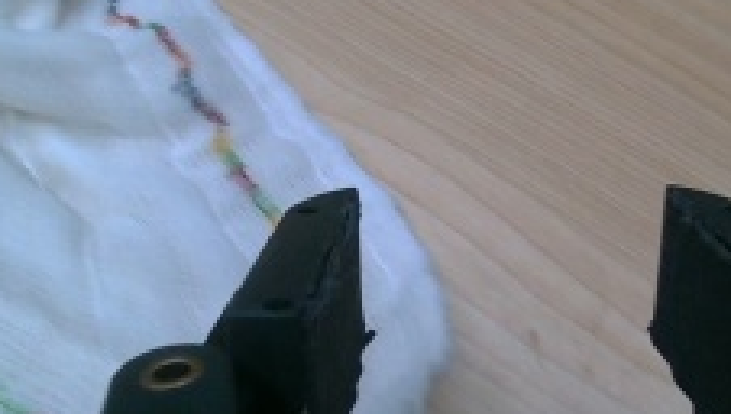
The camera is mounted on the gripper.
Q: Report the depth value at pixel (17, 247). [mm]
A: The camera is 185mm from pixel (17, 247).
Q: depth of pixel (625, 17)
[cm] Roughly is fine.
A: I'd estimate 26cm.
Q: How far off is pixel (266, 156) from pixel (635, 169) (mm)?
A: Somewhere around 114mm.
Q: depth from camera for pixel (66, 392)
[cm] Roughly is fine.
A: It's about 17cm away.
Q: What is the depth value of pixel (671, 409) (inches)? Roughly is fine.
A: Roughly 7in.
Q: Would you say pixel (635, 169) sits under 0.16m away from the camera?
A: no
